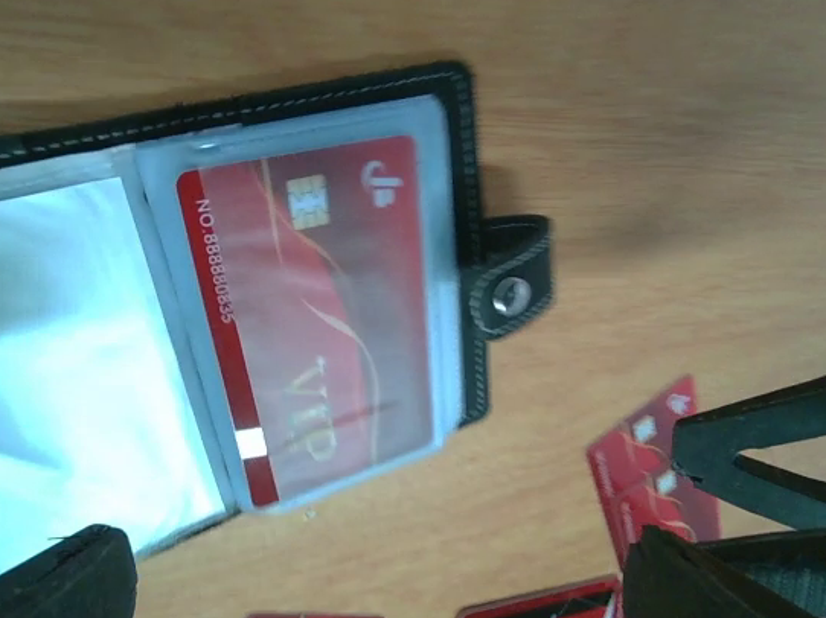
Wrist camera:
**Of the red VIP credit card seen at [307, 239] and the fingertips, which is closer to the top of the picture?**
the red VIP credit card seen at [307, 239]

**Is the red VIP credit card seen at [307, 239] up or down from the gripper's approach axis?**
up

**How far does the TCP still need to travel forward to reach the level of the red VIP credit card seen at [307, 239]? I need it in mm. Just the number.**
58

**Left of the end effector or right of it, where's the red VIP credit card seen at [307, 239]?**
left

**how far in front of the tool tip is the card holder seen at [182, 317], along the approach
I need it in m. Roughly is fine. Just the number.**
0.05

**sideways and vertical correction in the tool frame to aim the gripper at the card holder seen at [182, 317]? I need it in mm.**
left 44, up 22

